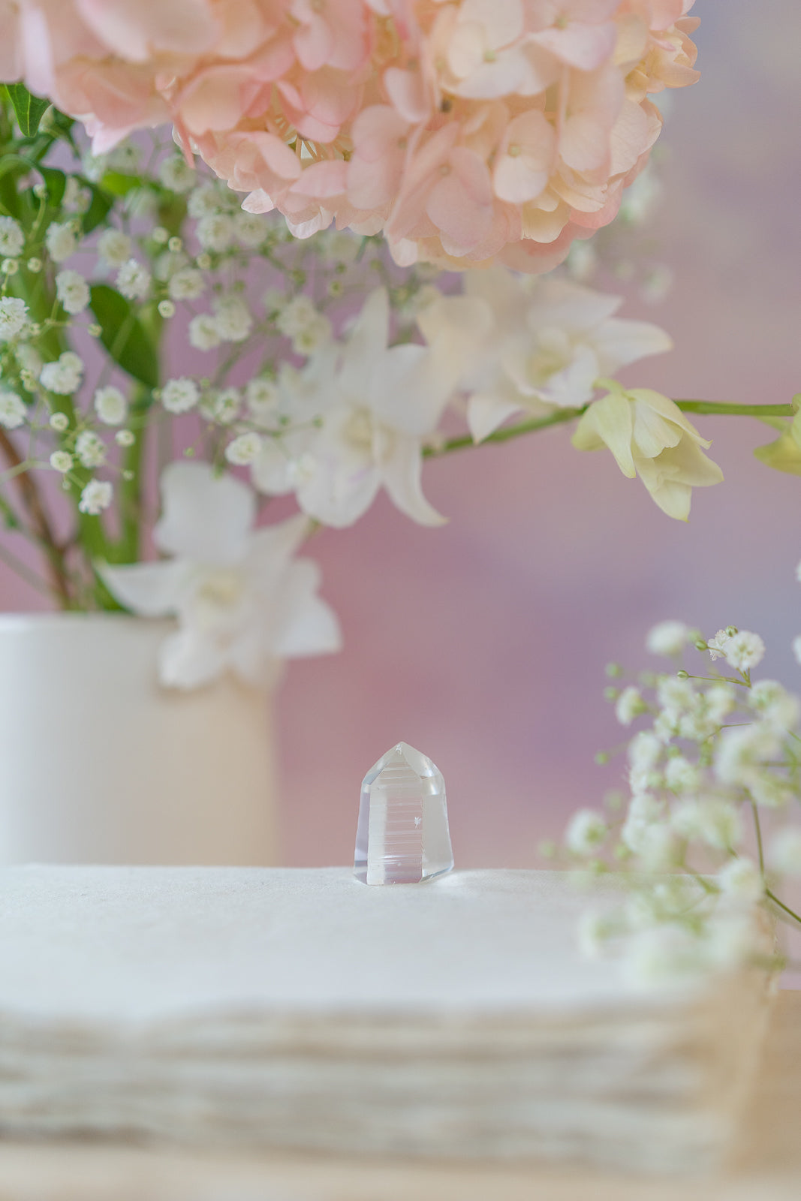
measured depth of the clear crystal ... 38.1 cm.
larger by longest dimension, the white orchid flower @ 540,344 vs the clear crystal ... The white orchid flower.
farther from camera (the pale yellow flower @ 650,444 vs the green leaf @ 124,335) ... The green leaf.
the white orchid flower @ 540,344–the pale yellow flower @ 650,444 distance ... 7.4 cm.
